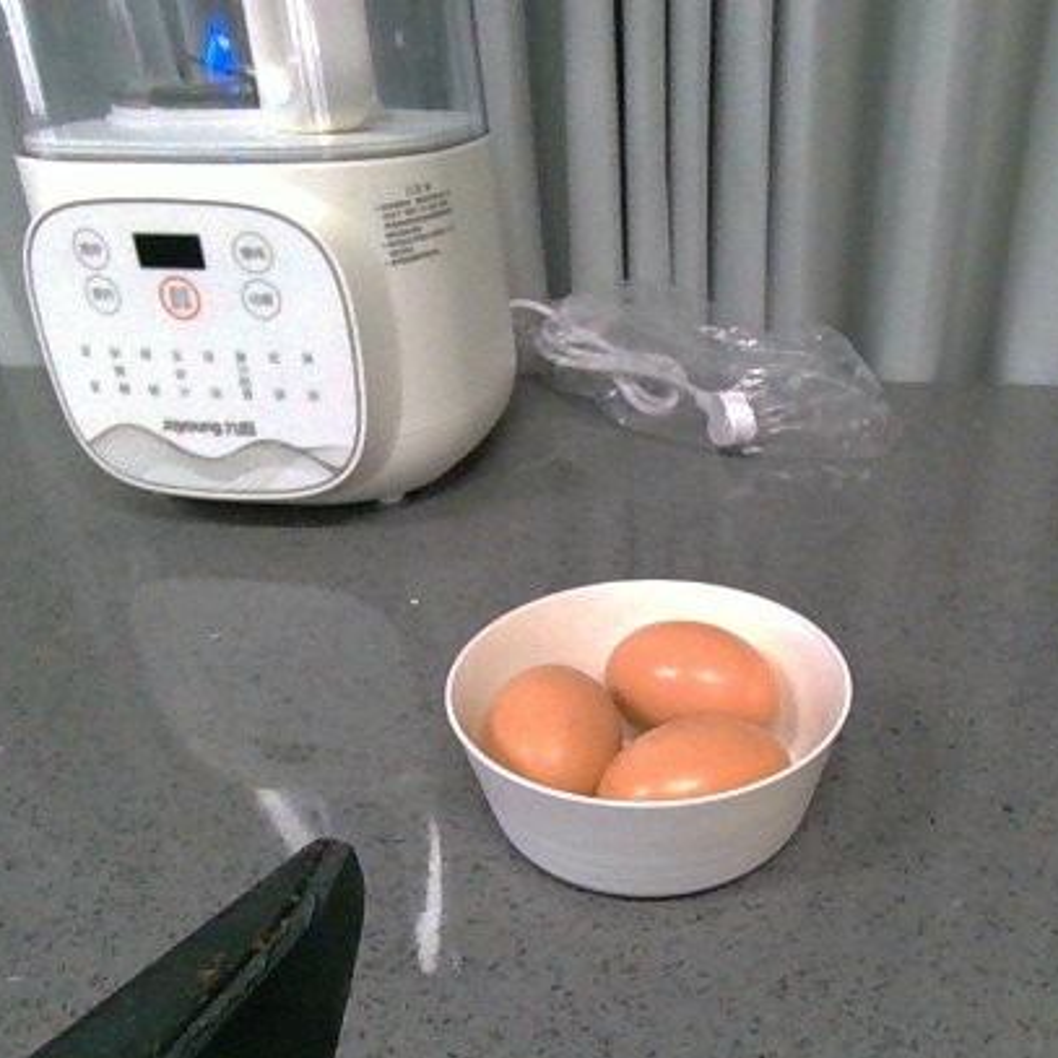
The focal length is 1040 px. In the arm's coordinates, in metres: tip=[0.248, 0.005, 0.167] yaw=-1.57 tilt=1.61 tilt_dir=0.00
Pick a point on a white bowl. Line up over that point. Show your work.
White bowl: pixel (648, 838)
Going straight down, the gripper lands: below the image
Error right in the image ≈ -0.018 m
Error up in the image ≈ 0.133 m
Image right, in the arm's axes = (cos(yaw), sin(yaw)) = (cos(-1.57), sin(-1.57)) = (0.001, -1.000)
Image up, in the arm's axes = (-sin(yaw), cos(yaw)) = (1.000, 0.001)
Move = error right × image right + error up × image up = -0.018 × (0.001, -1.000) + 0.133 × (1.000, 0.001) = (0.133, 0.018) m
Target = tip + move = (0.248, 0.005) + (0.133, 0.018) = (0.381, 0.023) m
Length of the move = √(0.133² + 0.018²) = 0.134 m
Already lined up (within 0.02 m)? 0.134 ≥ 0.02, so no
